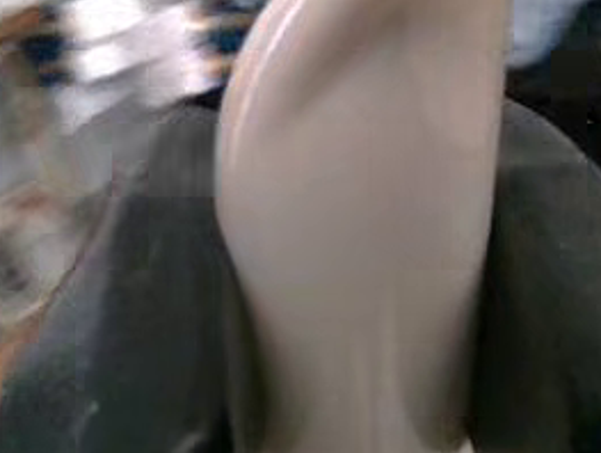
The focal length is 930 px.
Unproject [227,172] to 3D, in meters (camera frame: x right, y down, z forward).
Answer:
(-0.005, -0.004, 0.065)

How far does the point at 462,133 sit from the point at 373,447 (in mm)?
31

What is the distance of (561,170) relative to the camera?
7.8 centimetres

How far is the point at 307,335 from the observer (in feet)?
0.23

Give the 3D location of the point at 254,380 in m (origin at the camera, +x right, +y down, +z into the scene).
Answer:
(-0.004, 0.012, 0.073)

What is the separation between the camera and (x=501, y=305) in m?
0.07

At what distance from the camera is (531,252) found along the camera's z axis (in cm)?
7.0

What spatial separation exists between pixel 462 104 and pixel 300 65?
0.037 feet

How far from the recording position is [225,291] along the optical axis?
66mm

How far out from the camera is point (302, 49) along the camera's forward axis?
2.33 inches

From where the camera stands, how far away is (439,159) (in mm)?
64

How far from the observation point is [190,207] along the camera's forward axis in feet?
0.23

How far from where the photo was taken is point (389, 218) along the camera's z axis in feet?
0.21

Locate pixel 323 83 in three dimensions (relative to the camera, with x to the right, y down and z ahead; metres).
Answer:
(0.001, -0.009, 0.060)
